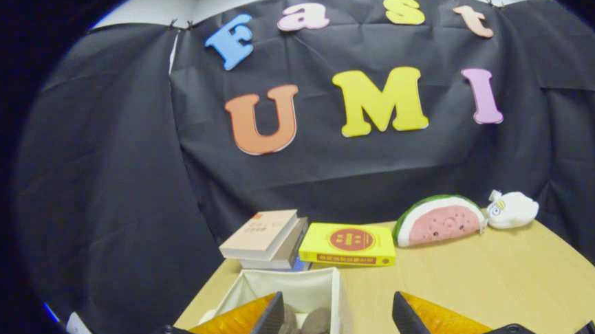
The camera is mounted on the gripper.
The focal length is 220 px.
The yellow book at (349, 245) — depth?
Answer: About 22.4in
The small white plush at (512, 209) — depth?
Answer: About 17.5in
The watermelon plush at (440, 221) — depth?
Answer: About 20.6in
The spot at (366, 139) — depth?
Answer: About 34.2in
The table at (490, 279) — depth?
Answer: About 12.0in
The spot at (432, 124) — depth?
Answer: About 30.9in
